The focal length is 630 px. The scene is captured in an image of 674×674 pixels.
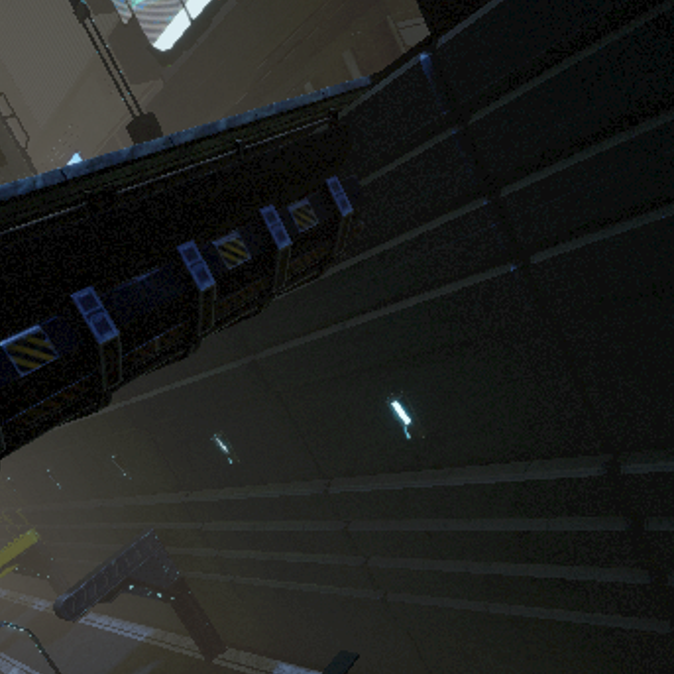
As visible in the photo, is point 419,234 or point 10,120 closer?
point 419,234

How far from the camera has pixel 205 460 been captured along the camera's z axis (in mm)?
15852

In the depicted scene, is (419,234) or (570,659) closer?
(419,234)

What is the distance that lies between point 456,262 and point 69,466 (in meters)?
18.2

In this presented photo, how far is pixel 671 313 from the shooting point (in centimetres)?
775

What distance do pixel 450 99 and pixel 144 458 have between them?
539 inches

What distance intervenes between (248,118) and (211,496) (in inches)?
454

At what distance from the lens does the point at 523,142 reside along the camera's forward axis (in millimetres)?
7730

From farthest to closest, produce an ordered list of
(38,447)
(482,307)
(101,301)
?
(38,447), (482,307), (101,301)

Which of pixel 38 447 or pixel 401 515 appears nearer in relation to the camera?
pixel 401 515

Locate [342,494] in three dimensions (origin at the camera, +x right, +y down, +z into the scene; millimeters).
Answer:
(101, 3255, 12648)

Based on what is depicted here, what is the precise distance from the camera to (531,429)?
957 centimetres

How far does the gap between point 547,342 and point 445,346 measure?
5.22ft

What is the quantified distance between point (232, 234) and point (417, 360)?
13.6 ft

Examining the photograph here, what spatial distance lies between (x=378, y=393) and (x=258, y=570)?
7901 millimetres

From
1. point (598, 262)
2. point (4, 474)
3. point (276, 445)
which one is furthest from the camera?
point (4, 474)

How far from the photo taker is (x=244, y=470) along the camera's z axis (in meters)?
14.9

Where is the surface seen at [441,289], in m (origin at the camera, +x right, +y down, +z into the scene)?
(1.48, -0.64, 9.30)

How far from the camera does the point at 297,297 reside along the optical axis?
11.0 meters

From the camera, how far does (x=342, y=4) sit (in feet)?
70.6

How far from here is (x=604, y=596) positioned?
9801mm

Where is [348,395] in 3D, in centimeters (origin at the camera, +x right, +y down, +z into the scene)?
(19, 113, 1162)

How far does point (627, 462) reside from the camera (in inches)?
346
